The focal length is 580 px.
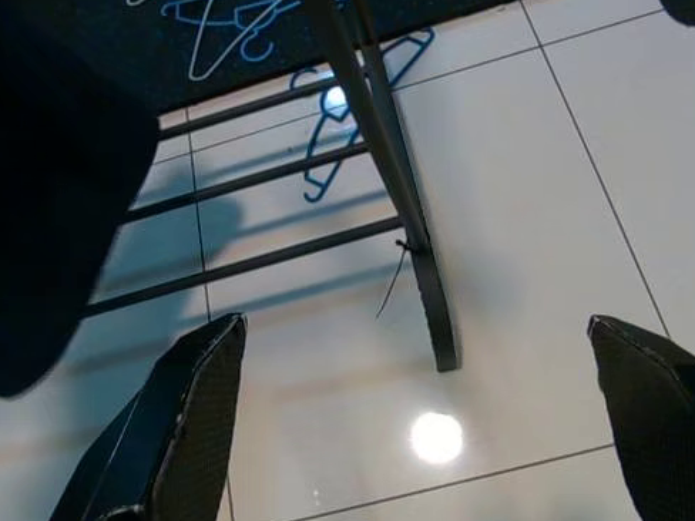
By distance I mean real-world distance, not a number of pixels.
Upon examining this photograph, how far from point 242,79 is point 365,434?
563mm

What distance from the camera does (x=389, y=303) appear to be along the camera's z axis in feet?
2.332

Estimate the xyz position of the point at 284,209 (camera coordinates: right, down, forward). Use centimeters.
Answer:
(-8.7, -7.0, 80.7)

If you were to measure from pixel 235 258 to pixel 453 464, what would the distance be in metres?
0.384

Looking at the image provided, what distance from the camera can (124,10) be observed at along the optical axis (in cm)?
101.5

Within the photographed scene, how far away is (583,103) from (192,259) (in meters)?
0.575

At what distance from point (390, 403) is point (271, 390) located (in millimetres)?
148

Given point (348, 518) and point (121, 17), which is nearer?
point (348, 518)

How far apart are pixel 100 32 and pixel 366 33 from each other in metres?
0.483

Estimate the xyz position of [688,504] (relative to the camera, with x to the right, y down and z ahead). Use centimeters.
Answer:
(4.7, 3.3, 7.6)

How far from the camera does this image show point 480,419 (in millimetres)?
636

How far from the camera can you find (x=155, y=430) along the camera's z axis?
7.6cm

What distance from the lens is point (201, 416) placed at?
0.084 m

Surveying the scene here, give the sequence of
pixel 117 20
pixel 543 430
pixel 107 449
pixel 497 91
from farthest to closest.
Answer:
pixel 117 20
pixel 497 91
pixel 543 430
pixel 107 449

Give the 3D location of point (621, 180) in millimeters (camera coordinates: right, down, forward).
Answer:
(346, -101, 711)

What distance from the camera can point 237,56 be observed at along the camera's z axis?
0.917 m

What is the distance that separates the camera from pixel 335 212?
30.93 inches

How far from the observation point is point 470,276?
70.0 centimetres

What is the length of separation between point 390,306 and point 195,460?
633 millimetres

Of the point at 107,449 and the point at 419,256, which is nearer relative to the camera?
the point at 107,449

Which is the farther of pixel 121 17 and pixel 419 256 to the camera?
pixel 121 17

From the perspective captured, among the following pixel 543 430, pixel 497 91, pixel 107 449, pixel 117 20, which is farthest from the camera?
pixel 117 20

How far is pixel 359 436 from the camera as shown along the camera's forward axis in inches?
26.03
